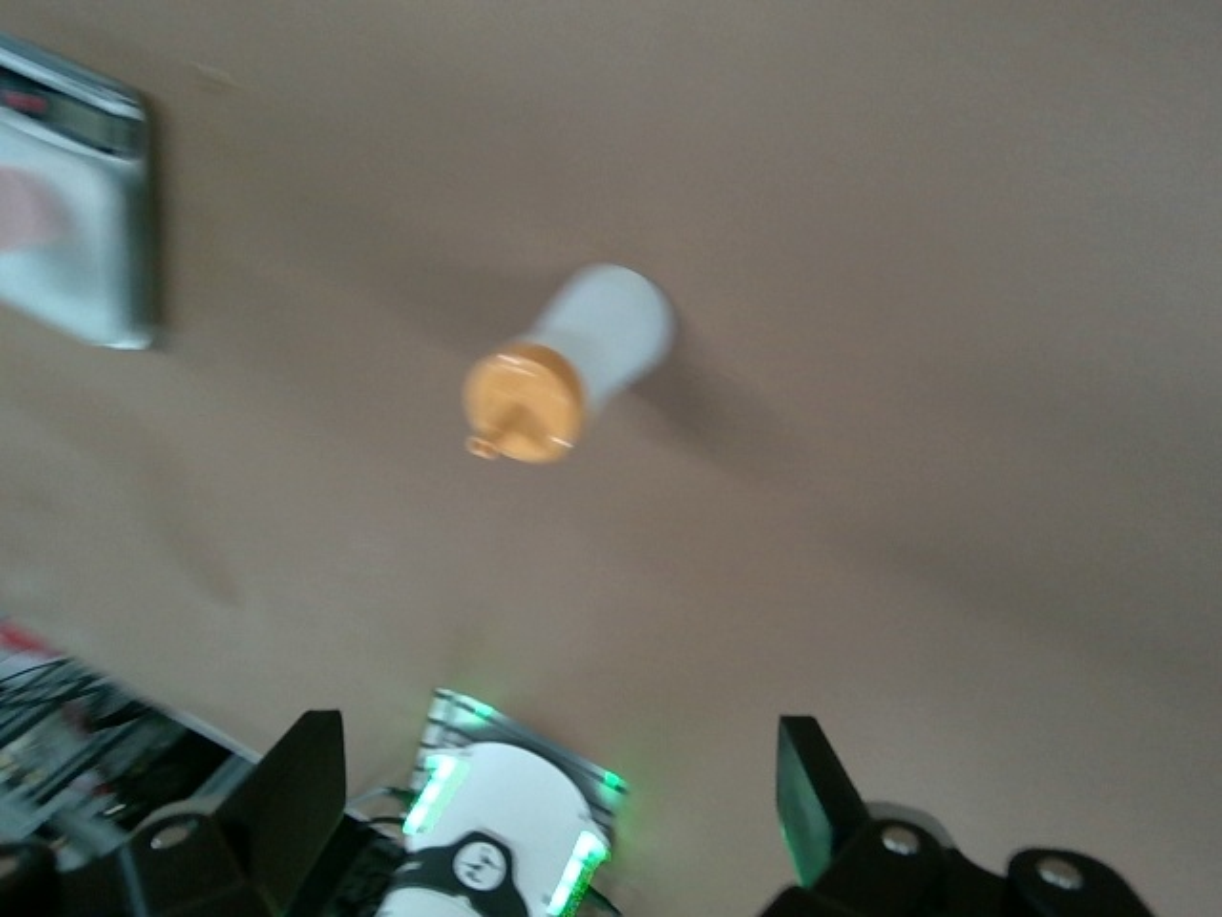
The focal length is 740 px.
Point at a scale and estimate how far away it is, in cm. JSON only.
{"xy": [79, 237], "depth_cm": 54.4}
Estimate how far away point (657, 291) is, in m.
0.46
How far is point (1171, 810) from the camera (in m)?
0.49
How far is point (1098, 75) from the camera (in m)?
0.34
